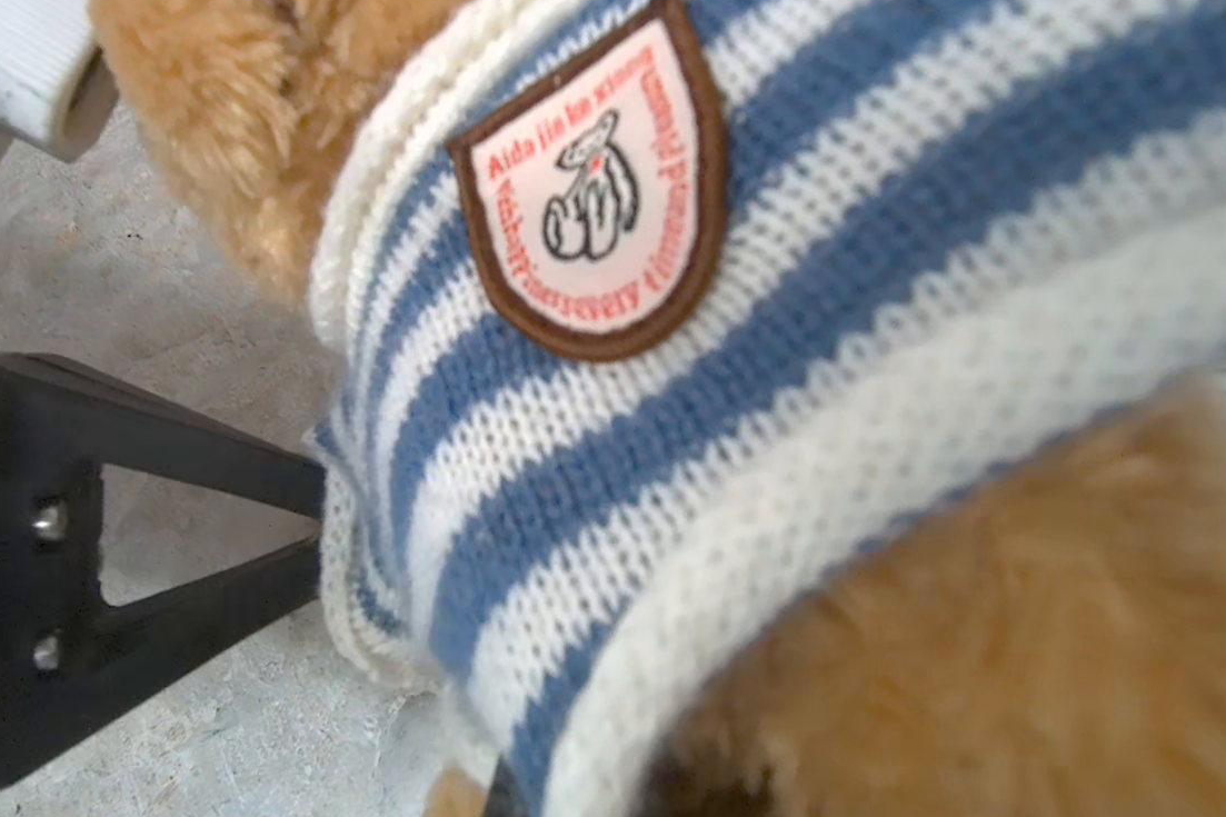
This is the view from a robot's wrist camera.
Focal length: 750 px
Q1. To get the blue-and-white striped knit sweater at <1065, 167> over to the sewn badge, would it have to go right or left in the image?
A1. left

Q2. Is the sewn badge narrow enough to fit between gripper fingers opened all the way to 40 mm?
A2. yep

